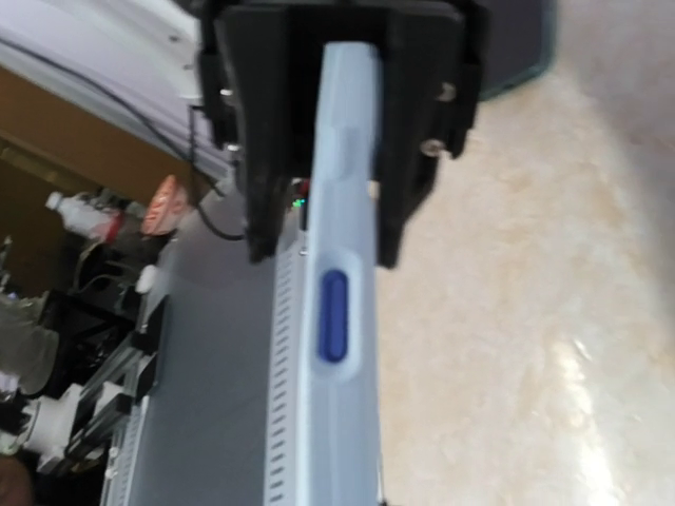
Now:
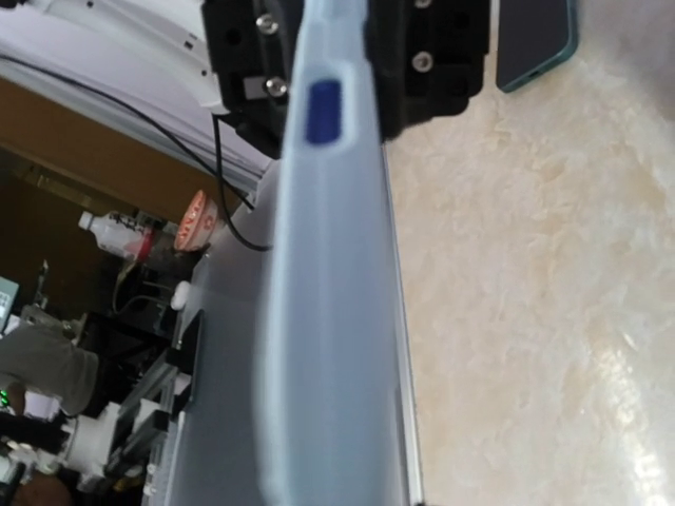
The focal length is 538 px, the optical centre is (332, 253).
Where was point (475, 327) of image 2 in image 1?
[438, 328]
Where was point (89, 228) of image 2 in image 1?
[56, 208]
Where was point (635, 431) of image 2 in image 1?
[583, 434]
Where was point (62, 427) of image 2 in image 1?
[23, 409]
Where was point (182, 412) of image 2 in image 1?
[147, 396]
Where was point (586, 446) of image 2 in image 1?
[538, 446]
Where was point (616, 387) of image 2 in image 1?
[567, 392]
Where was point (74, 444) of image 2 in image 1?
[35, 425]
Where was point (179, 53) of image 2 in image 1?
[162, 45]
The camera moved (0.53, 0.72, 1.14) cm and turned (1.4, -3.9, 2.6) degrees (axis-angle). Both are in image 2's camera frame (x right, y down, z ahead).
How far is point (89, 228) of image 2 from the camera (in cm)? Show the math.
Same point in image 1: (56, 208)
Lens distortion: too large to triangulate
Depth by eye ≈ 93.6 cm
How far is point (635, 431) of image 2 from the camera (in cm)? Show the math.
Same point in image 1: (583, 434)
Lens distortion: too large to triangulate
Depth by eye ≈ 20.1 cm
